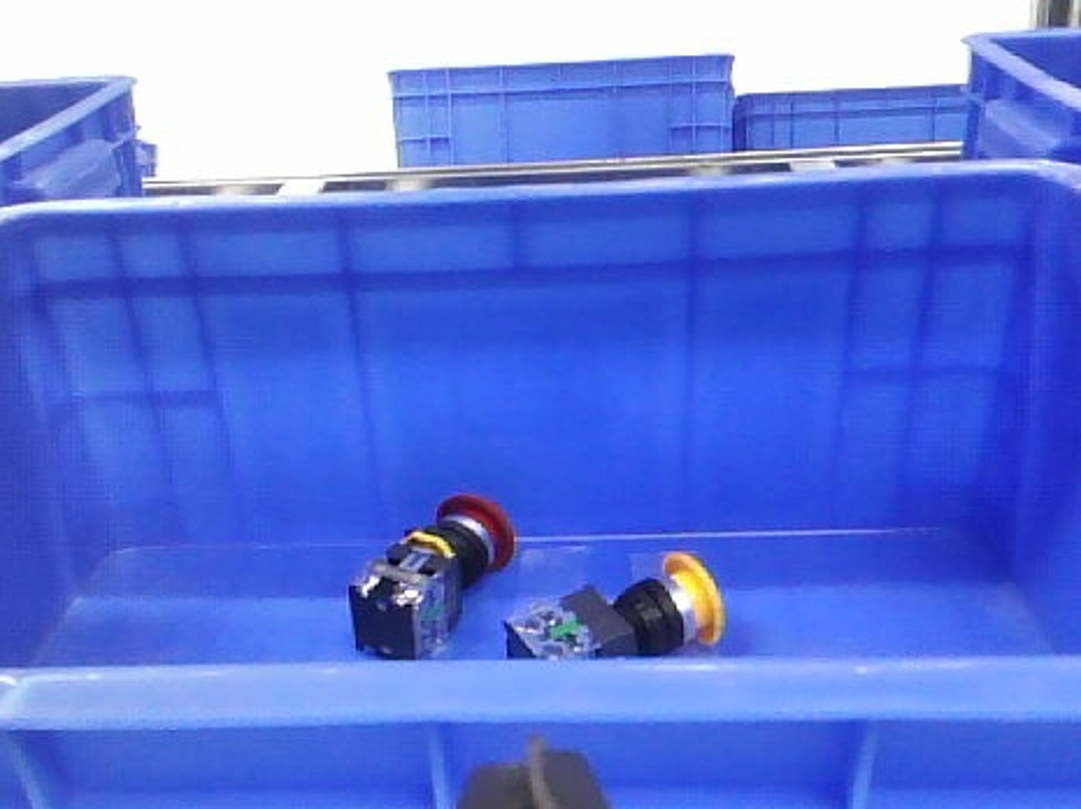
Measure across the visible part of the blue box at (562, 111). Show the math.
Real span ~ 42.0 cm
Endpoints: (395, 120), (732, 103)
Span in the image = sqrt((732 - 395)**2 + (120 - 103)**2) = 337 px
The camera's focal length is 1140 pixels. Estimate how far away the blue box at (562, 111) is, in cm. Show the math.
Distance from the camera = focal length * real span / span in the image = 1140 * 42.0 / 337 = 142.1 cm
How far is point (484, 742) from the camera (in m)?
0.187
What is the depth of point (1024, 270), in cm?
44.7
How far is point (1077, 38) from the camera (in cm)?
71.8
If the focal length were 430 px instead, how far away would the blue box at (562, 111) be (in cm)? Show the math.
Distance from the camera = focal length * real span / span in the image = 430 * 42.0 / 337 = 53.6 cm
